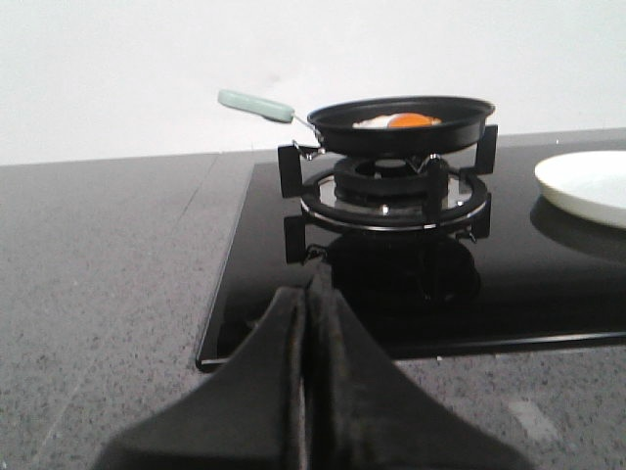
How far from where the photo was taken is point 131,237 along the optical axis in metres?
0.43

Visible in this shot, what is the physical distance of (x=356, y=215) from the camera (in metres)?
0.41

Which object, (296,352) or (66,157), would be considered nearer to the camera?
(296,352)

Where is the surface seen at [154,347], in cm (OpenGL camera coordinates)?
(-9.0, -7.6, -27.3)

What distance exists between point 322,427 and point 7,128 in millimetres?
782

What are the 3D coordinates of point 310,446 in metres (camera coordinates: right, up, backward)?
(-0.001, -0.043, -0.090)

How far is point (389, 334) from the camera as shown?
0.870 feet

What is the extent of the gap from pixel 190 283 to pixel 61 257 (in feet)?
0.44

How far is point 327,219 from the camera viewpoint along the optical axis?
16.66 inches

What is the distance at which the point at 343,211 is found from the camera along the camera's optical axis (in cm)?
42.0

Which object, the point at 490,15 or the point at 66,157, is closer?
the point at 490,15

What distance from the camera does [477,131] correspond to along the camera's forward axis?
0.39 m

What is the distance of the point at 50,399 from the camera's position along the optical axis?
0.779 feet

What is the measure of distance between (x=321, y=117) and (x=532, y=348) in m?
0.29

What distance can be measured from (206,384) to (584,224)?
1.295ft

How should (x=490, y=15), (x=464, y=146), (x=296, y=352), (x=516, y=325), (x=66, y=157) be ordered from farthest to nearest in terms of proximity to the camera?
(x=66, y=157)
(x=490, y=15)
(x=464, y=146)
(x=516, y=325)
(x=296, y=352)

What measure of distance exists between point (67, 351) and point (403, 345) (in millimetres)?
189

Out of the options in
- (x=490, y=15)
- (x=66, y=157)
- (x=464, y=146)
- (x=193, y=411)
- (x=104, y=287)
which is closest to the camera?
(x=193, y=411)

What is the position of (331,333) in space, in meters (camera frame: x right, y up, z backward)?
(0.003, -0.024, -0.097)

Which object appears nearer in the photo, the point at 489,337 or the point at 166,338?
the point at 489,337

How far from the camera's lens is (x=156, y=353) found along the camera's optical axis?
0.27m

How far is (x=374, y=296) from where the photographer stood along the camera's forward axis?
303 mm

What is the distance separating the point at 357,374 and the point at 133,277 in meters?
0.31
